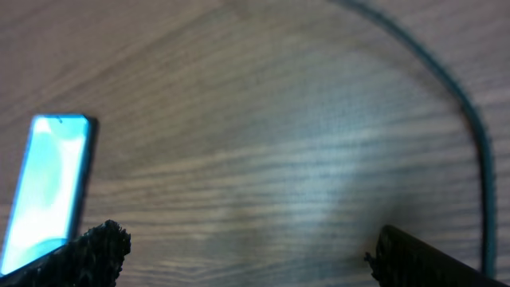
range to the phone at (46, 204) from gripper tips (mm): 214
